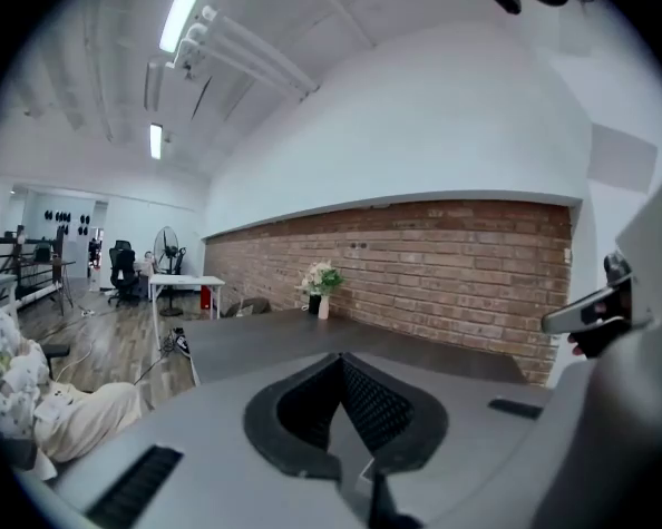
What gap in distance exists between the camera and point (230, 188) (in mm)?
2353

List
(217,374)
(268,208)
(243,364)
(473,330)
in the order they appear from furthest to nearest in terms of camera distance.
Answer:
(268,208) > (473,330) > (243,364) > (217,374)

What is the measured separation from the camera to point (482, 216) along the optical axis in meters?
0.59

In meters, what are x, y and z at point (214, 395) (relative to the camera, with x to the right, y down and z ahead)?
(-0.250, 0.278, 0.261)

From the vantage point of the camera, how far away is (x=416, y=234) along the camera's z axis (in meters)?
0.79

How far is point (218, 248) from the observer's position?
2879 mm

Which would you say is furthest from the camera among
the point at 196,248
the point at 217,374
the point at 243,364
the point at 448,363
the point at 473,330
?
the point at 196,248

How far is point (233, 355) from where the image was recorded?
445mm

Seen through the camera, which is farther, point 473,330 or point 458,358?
point 473,330

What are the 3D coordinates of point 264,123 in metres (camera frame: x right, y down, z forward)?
(-0.931, -1.969, 1.866)

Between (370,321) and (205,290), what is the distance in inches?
123.86

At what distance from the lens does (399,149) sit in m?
0.73

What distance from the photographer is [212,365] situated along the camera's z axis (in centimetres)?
37.1

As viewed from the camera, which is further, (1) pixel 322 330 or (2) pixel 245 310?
(2) pixel 245 310

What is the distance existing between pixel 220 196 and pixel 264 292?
2.37 meters

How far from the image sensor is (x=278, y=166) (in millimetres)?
1442

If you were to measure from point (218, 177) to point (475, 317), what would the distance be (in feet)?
14.78

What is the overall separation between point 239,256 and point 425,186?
2.27 meters

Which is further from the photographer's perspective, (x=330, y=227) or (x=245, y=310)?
(x=245, y=310)

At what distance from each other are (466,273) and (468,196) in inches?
13.47

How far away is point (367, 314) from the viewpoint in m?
0.93

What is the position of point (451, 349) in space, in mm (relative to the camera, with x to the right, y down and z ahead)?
(526, 370, 588)

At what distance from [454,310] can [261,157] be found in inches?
90.37
